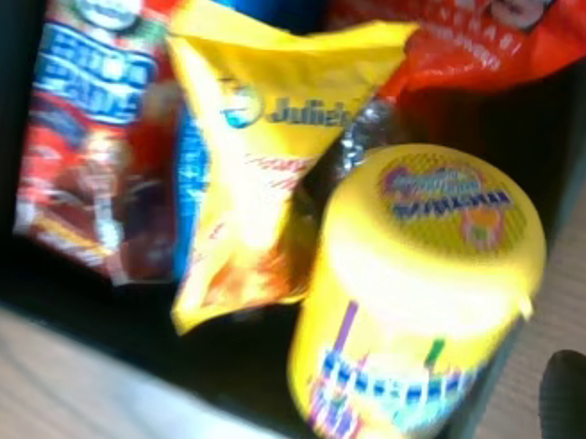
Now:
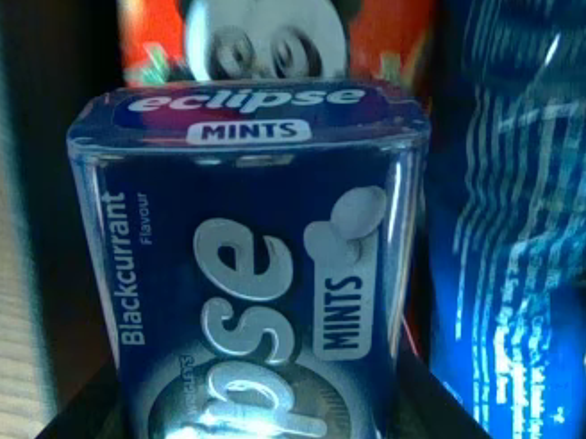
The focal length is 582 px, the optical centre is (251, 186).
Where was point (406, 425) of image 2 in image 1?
on the gripper
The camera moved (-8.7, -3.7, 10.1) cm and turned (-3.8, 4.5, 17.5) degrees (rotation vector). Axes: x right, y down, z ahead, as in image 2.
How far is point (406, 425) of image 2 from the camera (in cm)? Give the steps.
Same point in image 1: it moves with the camera, so can't triangulate
Depth by eye ≈ 7.1 cm
